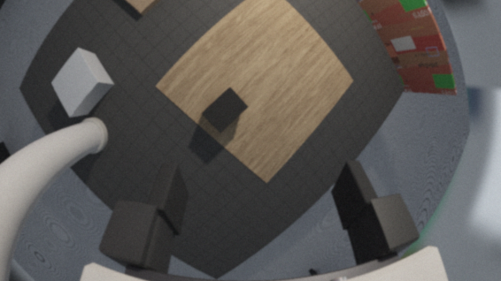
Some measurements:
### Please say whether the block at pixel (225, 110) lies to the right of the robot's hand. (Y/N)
N.

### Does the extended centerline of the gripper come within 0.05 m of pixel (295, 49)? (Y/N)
N.

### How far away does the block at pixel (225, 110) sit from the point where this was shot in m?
Estimated at 0.361 m.

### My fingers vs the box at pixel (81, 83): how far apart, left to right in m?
It comes to 0.351 m to the left.

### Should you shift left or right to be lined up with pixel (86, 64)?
Left, I think.

